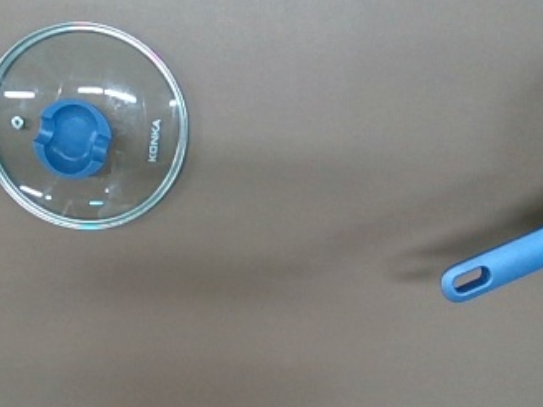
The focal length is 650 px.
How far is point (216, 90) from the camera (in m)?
0.53
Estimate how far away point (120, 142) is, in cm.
53.4
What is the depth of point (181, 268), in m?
0.57
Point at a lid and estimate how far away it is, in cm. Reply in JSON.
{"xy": [82, 105], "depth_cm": 48.2}
